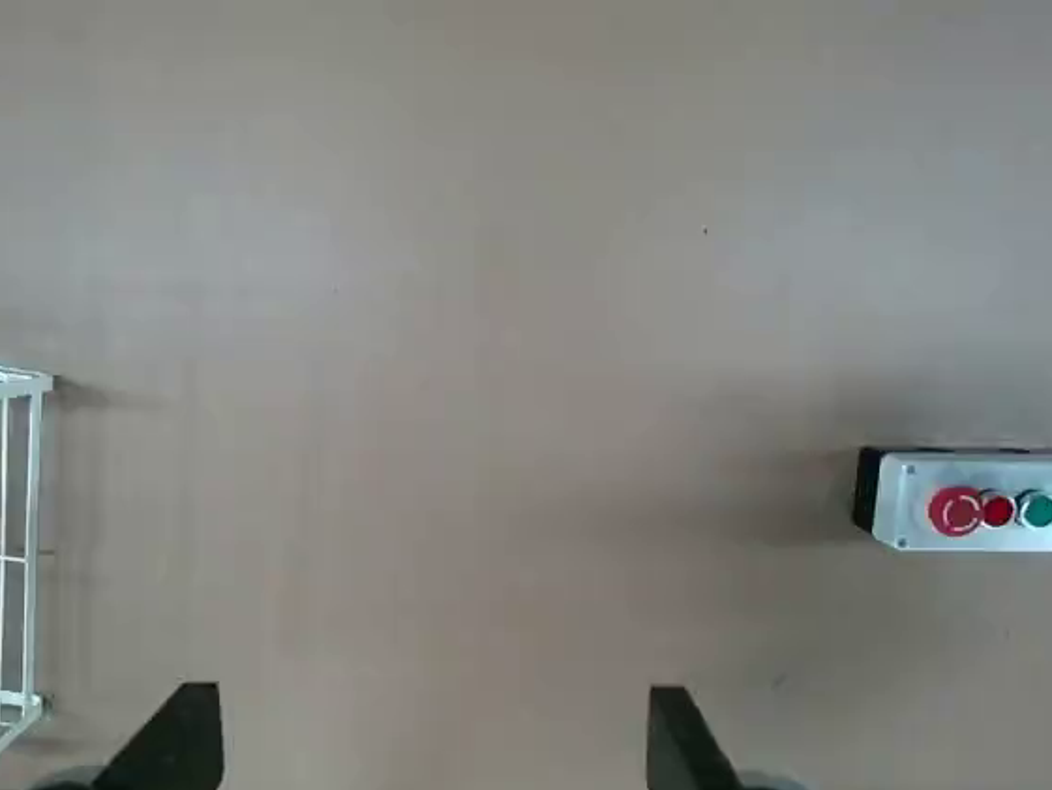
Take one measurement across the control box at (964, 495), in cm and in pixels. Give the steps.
Actual size ≈ 7.6 cm
Endpoints: (963, 550), (965, 450)
Apparent size = √((965 − 963)² + (550 − 450)²) = 100 px
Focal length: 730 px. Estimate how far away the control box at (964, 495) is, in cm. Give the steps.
Depth = focal length × actual size ÷ apparent size = 730 × 7.6 ÷ 100 = 55.5 cm
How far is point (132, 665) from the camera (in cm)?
64.8
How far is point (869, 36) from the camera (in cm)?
54.5
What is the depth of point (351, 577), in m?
0.631
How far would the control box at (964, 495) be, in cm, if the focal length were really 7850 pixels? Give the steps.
Depth = focal length × actual size ÷ apparent size = 7850 × 7.6 ÷ 100 = 596.6 cm
